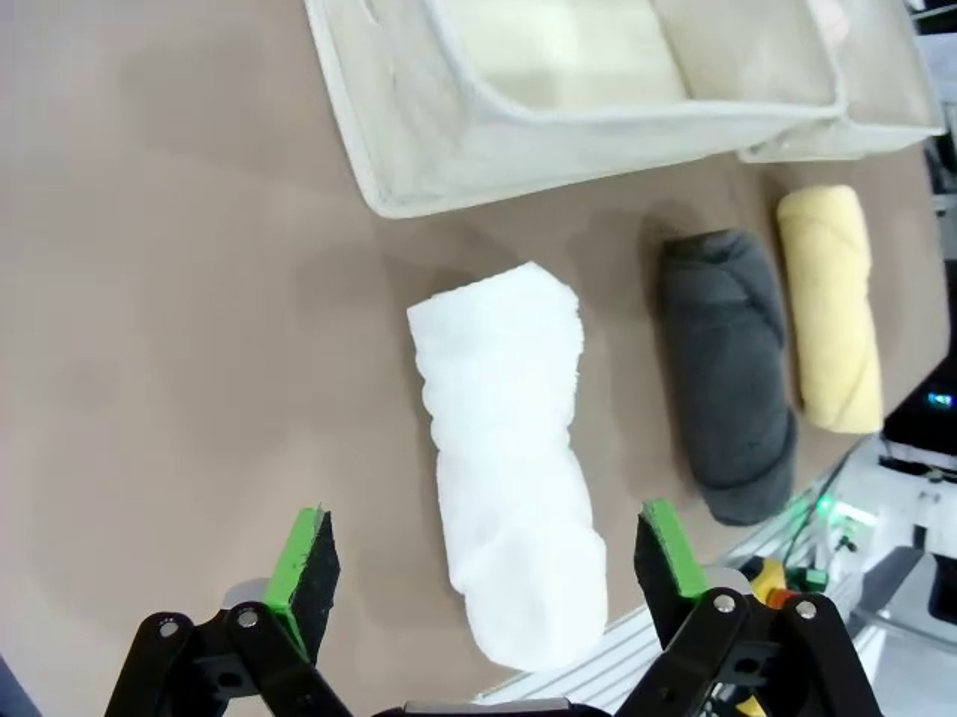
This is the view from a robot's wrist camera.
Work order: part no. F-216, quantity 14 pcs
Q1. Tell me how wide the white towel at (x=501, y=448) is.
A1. 75 mm.

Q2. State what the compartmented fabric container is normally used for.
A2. It is normally used for storing and organizing items.

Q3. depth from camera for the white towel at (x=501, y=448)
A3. 249 mm.

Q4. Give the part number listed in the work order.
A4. F-216

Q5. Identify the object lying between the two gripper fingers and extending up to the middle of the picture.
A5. It is a rolled white towel or cloth.

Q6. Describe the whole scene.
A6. Three rolled cloths, one white, one dark grey and one yellow, lie on a brown surface near a cream-coloured fabric bin with open compartments. Black gripper fingers with green pads reach in from the bottom of the picture. Some equipment and a green light are visible at the right.

